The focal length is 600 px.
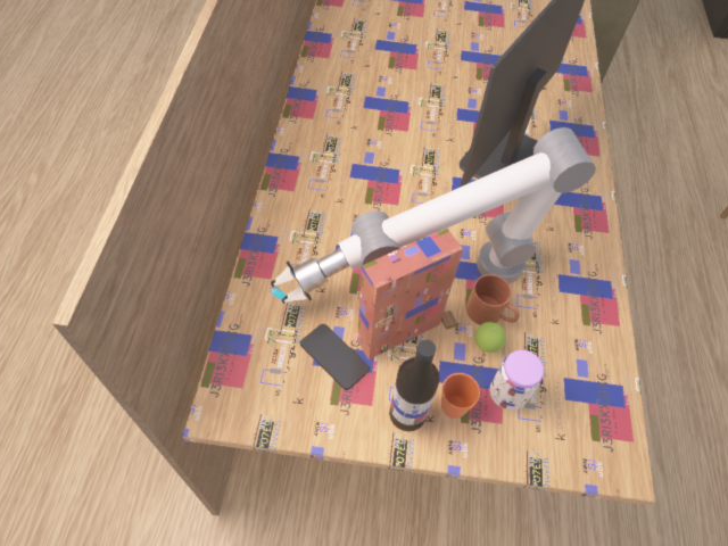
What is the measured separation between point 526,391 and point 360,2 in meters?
1.434

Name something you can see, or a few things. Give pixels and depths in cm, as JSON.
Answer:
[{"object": "monitor", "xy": [519, 91], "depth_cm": 136.0}, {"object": "cup", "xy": [458, 395], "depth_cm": 122.5}, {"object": "box", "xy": [406, 291], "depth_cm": 109.8}, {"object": "mug", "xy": [490, 295], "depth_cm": 135.6}]

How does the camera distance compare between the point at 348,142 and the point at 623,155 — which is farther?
the point at 623,155

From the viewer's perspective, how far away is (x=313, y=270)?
1212 millimetres

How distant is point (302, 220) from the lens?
4.810 ft

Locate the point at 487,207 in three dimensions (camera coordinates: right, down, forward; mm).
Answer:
(241, -127, 1158)

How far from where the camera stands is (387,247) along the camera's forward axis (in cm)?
117.9

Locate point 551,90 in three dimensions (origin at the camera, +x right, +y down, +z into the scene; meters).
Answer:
(0.559, -0.546, 1.771)

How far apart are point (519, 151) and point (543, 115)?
185 millimetres

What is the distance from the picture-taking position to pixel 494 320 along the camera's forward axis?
1307 mm

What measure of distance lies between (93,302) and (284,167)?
0.802 m

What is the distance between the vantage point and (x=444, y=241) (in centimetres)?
108.5

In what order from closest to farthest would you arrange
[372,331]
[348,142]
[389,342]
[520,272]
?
[372,331] < [389,342] < [520,272] < [348,142]

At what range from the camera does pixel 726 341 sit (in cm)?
217.1

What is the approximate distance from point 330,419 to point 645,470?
630mm

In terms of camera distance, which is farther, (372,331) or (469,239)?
(469,239)

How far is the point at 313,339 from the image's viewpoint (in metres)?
1.281

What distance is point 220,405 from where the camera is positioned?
3.944ft
